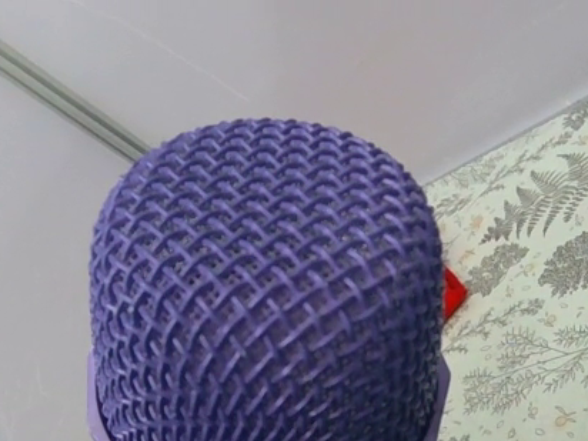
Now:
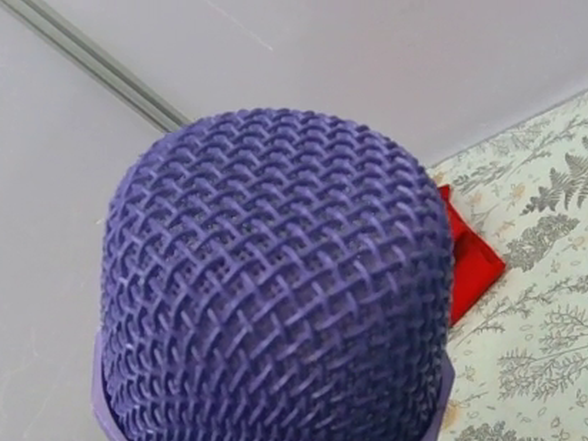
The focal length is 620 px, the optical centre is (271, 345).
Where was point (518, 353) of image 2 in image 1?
[480, 371]
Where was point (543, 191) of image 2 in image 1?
[498, 222]
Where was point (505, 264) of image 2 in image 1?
[467, 290]
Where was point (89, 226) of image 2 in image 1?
[86, 269]
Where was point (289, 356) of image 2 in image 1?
moved
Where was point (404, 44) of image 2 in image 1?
[367, 92]
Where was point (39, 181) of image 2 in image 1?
[38, 231]
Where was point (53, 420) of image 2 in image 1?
out of view
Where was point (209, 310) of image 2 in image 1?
moved
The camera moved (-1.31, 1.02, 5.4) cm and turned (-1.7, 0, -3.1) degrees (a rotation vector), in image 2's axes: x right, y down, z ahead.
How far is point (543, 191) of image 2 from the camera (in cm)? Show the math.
Match in image 1: (498, 222)
Lens distortion: small
With the camera's turn undone = (498, 222) rotated by (1.7, 0, 3.1) degrees = (506, 215)
Parallax in x = 506 − 543 = -37 px
Pixels from centre = 506 − 271 = 235 px
Depth = (focal length × move right − pixels from centre × move ahead) ÷ parallax = (620 × (-1.31) − 235 × 5.4) ÷ (-37) = (-812.2 − 1269) ÷ (-37) = -2081.2 ÷ (-37) = 56.2 cm
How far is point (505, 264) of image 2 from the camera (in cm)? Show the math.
Match in image 1: (467, 290)
Lens distortion: small
With the camera's turn undone = (467, 290) rotated by (1.7, 0, 3.1) degrees = (471, 282)
Parallax in x = 471 − 505 = -34 px
Pixels from centre = 471 − 271 = 200 px
Depth = (focal length × move right − pixels from centre × move ahead) ÷ parallax = (620 × (-1.31) − 200 × 5.4) ÷ (-34) = (-812.2 − 1080) ÷ (-34) = -1892.2 ÷ (-34) = 55.7 cm
